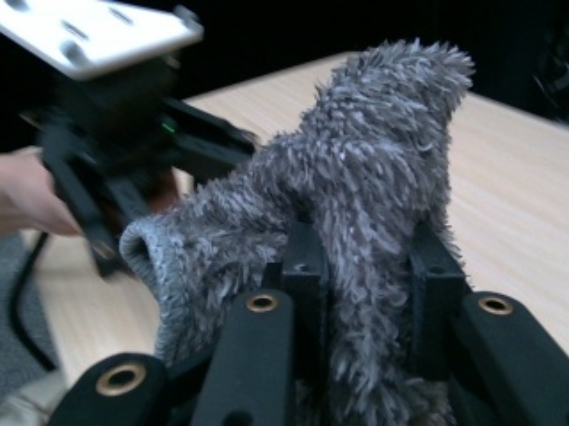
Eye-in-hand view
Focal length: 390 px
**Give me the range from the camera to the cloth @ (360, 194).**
~8.2 centimetres

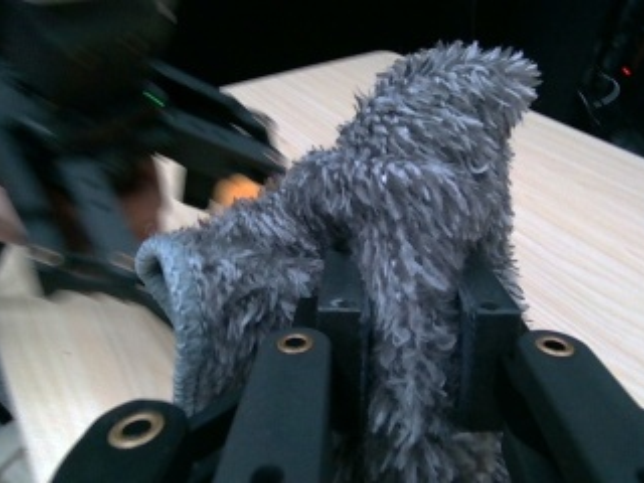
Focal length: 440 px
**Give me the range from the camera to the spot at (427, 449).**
~7.4 centimetres

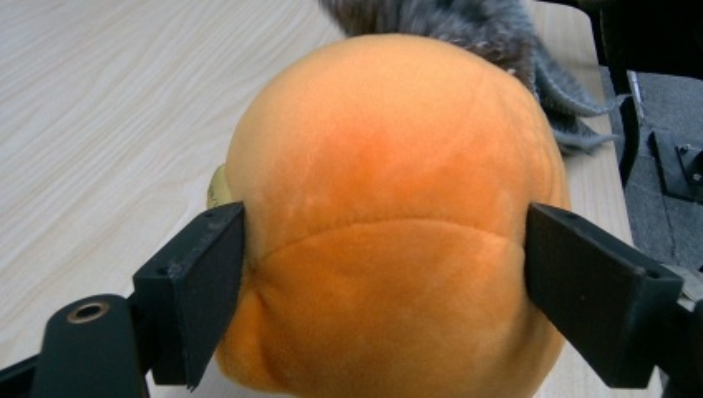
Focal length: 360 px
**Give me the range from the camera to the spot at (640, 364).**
~6.1 centimetres

